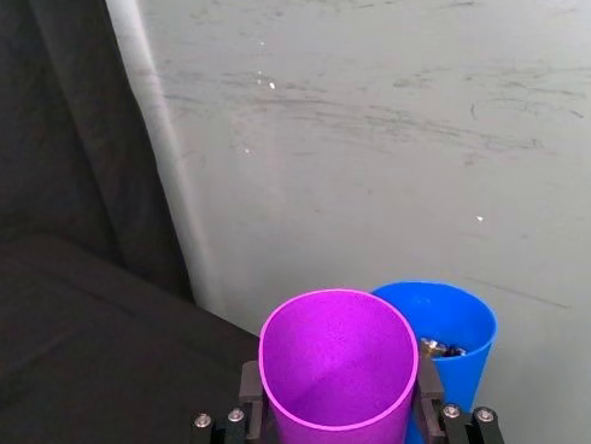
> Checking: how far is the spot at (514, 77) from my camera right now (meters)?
0.466 metres
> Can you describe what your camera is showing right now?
A purple cup is between the dark gripper fingers, with a blue cup holding some small items beside it, against a scuffed grey surface and black fabric.
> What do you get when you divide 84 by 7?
Dividing 84 by 7 gives 12.
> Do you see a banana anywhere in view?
No, there is no banana in view.
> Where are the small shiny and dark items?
In the blue cup.
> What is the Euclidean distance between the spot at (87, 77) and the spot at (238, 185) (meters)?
0.300 metres
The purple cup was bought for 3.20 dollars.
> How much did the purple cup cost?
The purple cup cost 3.20 dollars.
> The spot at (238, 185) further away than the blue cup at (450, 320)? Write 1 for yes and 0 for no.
1
